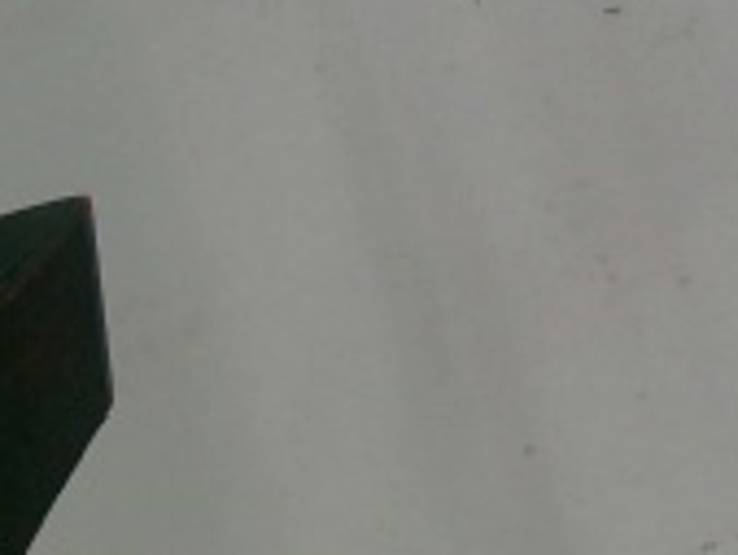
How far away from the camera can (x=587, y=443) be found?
0.889ft

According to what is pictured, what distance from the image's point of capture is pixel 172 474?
272mm

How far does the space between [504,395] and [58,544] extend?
0.421 feet

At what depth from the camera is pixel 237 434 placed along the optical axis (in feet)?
0.892

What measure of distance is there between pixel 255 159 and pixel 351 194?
2.9 centimetres

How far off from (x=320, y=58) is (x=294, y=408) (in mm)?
99

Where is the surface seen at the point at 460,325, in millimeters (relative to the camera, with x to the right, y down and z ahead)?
(26, 13, 271)

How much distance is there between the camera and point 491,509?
271 millimetres

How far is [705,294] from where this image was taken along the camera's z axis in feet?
0.886

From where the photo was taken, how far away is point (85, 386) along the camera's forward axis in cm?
9.5

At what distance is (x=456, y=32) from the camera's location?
26.9 cm

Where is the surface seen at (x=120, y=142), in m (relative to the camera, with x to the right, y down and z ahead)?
(-0.070, -0.039, 0.271)

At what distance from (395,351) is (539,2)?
0.109 metres

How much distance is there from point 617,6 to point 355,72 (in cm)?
7.9

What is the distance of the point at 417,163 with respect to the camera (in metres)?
0.270

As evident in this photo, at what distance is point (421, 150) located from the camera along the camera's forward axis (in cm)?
27.0

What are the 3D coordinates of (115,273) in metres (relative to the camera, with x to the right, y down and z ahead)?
(-0.070, -0.002, 0.272)

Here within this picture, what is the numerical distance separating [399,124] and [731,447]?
132mm
